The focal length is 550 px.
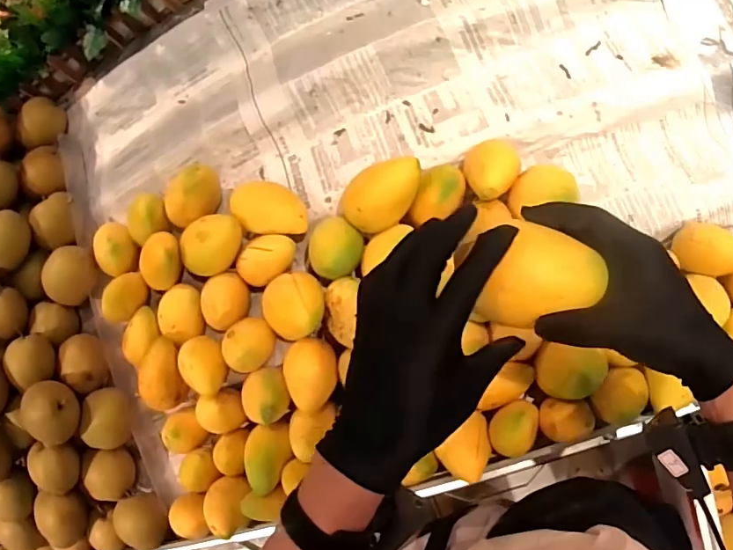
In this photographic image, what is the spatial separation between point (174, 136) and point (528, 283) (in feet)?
1.829

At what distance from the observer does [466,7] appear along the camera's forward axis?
0.611 meters

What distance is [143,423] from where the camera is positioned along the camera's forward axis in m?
0.719

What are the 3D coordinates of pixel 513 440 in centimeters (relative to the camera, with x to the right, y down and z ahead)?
(14.9, 16.7, 52.2)

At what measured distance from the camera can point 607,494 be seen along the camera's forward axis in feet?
1.585

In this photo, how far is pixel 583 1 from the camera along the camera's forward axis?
1.895 ft

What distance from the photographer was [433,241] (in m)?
0.337

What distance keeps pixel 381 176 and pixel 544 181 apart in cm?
17.0

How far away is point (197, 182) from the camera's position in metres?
0.621

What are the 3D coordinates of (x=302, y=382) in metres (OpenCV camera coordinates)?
(-0.074, 0.120, 0.609)

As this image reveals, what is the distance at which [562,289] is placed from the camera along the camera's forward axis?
0.328 metres

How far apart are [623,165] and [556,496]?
392 millimetres

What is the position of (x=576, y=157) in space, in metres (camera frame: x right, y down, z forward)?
(0.245, -0.147, 0.606)

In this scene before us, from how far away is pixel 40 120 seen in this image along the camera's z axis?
2.321 feet

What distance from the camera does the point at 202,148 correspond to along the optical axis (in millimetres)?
698
